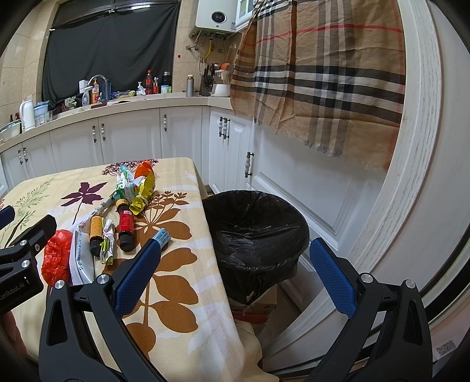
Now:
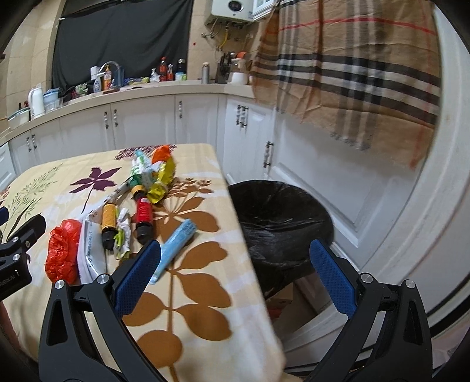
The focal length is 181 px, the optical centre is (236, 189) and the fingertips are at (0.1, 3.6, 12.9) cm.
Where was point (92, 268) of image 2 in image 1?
[82, 271]
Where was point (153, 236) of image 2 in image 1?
[134, 243]
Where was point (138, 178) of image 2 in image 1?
[122, 192]
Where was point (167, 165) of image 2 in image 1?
[147, 180]
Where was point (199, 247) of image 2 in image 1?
[173, 253]
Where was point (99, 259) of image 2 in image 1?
[88, 263]
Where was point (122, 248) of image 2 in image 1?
[107, 253]
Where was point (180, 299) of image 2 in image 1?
[155, 296]
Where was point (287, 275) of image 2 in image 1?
[262, 279]
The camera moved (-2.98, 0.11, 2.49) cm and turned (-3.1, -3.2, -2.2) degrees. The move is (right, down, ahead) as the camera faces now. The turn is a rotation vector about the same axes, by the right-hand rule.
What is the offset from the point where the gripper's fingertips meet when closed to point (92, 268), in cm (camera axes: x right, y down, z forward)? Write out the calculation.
In image 1: (82, 271)
Lens distortion: too large to triangulate
Depth ≈ 12.2 cm
Right of the camera ≈ -14.0 cm
Down from the camera ≈ 7.8 cm
From the fingertips = (right, down, depth) - fingertips = (-14.0, 7.8, 12.2) - (0.1, 3.6, 12.9) = (-14.1, 4.2, -0.7) cm
Between the fingers? no
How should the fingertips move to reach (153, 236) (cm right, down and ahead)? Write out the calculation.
In image 1: (134, 243)
Lens distortion: too large to triangulate
Depth ≈ 19.1 cm
Right of the camera ≈ -9.7 cm
Down from the camera ≈ 5.5 cm
From the fingertips = (right, down, depth) - fingertips = (-9.7, 5.5, 19.1) - (0.1, 3.6, 12.9) = (-9.8, 1.9, 6.2) cm
Between the fingers? no
